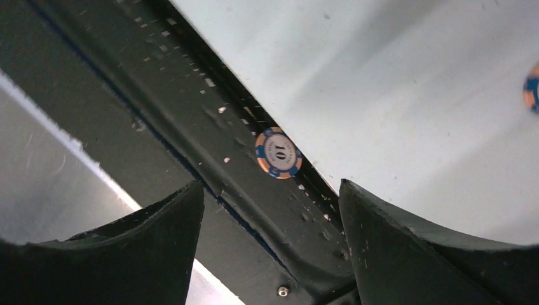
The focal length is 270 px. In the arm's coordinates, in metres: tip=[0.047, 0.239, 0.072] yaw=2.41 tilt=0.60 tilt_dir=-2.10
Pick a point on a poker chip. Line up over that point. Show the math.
Poker chip: at (279, 158)
Going straight down, the gripper lands at: (282, 154)
Error right in the image ≈ -0.002 m
Error up in the image ≈ -0.003 m
Image right, in the arm's axes = (cos(yaw), sin(yaw)) = (cos(2.41), sin(2.41)) = (-0.744, 0.668)
Image up, in the arm's axes = (-sin(yaw), cos(yaw)) = (-0.668, -0.744)
Move = error right × image right + error up × image up = -0.002 × (-0.744, 0.668) + (-0.003) × (-0.668, -0.744) = (0.003, 0.001) m
New position = tip + move = (0.047, 0.239) + (0.003, 0.001) = (0.050, 0.240) m
Distance to move = √(0.003² + 0.001²) = 0.003 m
Lined up to begin with (within 0.02 m)? 0.003 < 0.02, so yes
